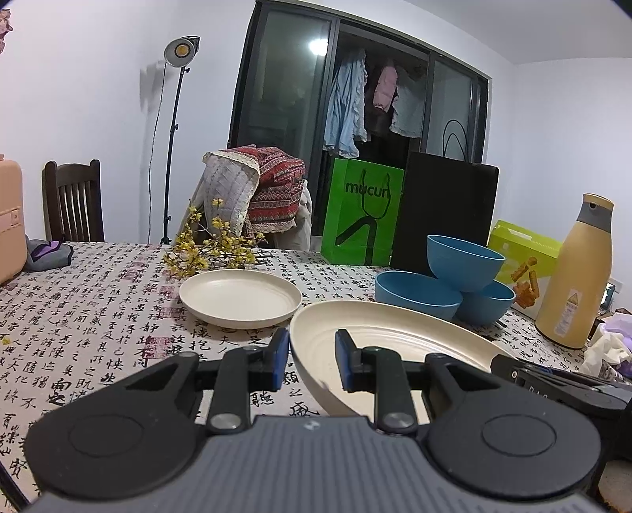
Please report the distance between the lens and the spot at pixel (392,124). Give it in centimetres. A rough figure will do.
Depth: 291 centimetres.
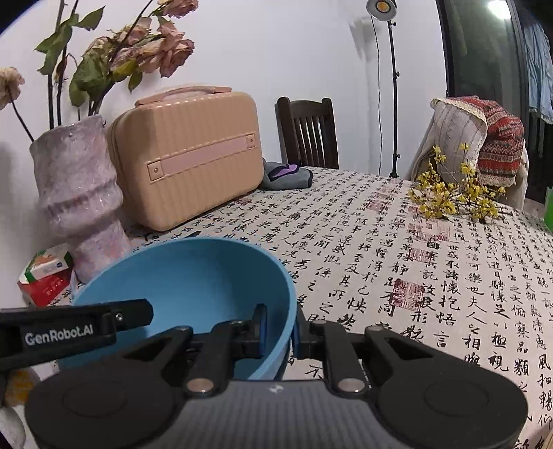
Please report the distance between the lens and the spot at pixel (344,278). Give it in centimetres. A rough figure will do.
Depth: 30 centimetres.
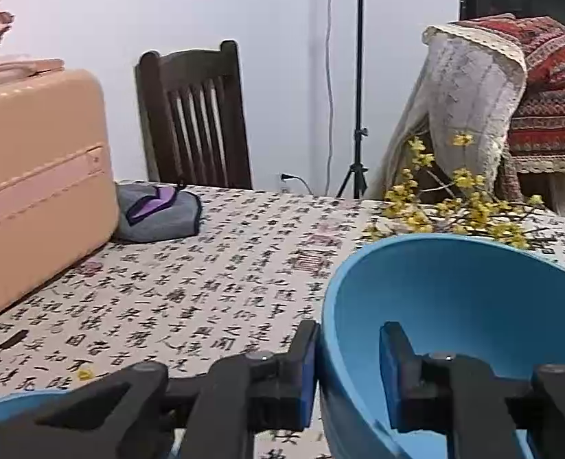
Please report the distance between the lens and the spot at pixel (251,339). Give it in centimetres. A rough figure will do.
Depth: 48 centimetres.
